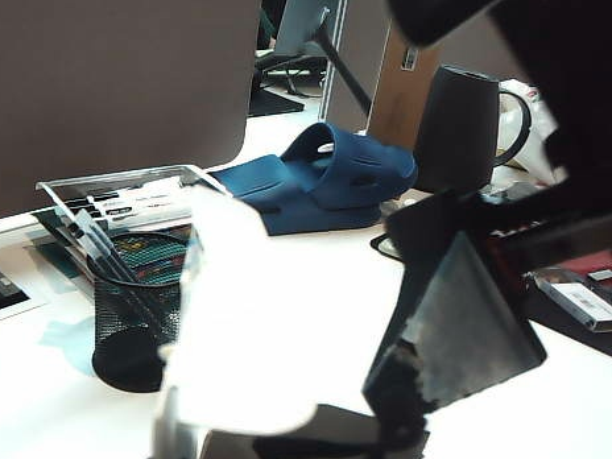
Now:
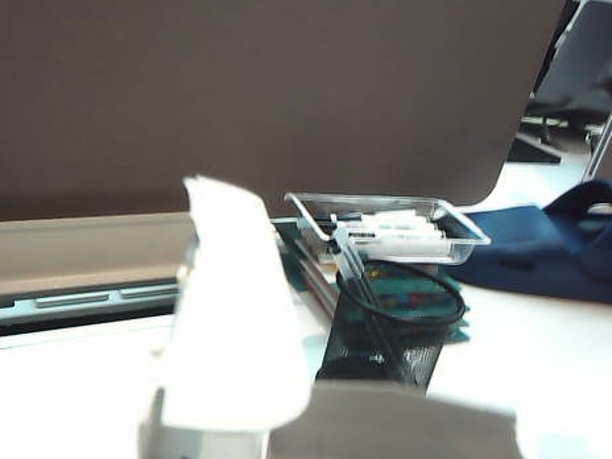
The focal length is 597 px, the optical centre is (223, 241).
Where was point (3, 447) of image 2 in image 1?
out of view
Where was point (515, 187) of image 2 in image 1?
[261, 140]
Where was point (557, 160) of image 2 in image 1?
[301, 107]
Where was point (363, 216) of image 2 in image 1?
[120, 192]
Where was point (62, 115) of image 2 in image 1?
out of view
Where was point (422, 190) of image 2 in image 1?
[178, 157]
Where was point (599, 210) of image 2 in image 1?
[325, 148]
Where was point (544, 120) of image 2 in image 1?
[287, 72]
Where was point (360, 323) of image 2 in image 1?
[120, 298]
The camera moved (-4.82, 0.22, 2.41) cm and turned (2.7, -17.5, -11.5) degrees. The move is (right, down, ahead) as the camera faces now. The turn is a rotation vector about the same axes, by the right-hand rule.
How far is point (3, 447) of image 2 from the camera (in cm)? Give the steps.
In image 1: out of view, so can't triangulate
Depth ≈ 38.2 cm
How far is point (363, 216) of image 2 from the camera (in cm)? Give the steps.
In image 1: (120, 192)
Lens distortion: small
Without the rotation = (120, 192) rotated by (-2.7, 17.5, 11.5) degrees = (312, 219)
Parallax in x = 312 - 363 = -51 px
Pixels from centre = 312 - 223 = 89 px
Depth = (focal length × move right - pixels from centre × move ahead) / parallax = (597 × (-4.82) - 89 × 2.41) / (-51) = (-2877.54 - 214.49) / (-51) = -3092.03 / (-51) = 60.6 cm
